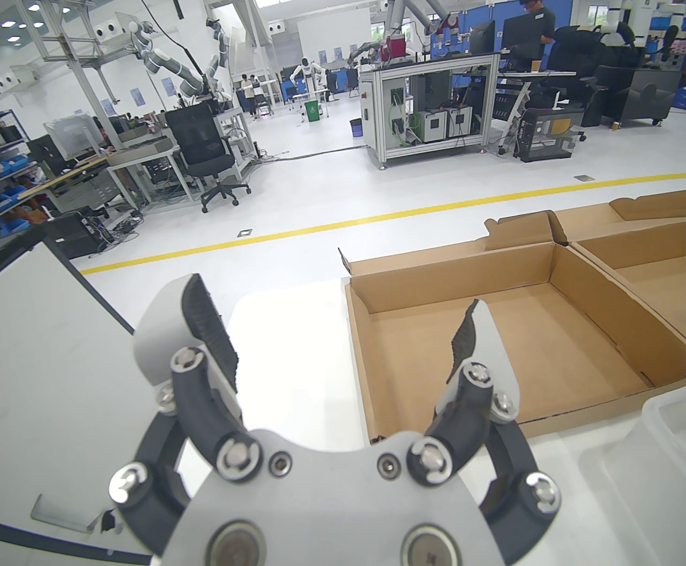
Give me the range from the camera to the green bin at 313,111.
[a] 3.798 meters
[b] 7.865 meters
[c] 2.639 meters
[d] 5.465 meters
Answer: d
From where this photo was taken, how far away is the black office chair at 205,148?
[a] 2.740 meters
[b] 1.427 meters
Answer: a
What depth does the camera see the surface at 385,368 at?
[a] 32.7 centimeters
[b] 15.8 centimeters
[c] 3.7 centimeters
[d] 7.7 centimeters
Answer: a
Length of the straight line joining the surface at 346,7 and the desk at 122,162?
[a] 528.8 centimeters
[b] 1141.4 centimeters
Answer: a
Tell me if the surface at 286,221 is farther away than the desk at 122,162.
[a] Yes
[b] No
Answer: b
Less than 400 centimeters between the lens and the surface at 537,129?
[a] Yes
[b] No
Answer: a
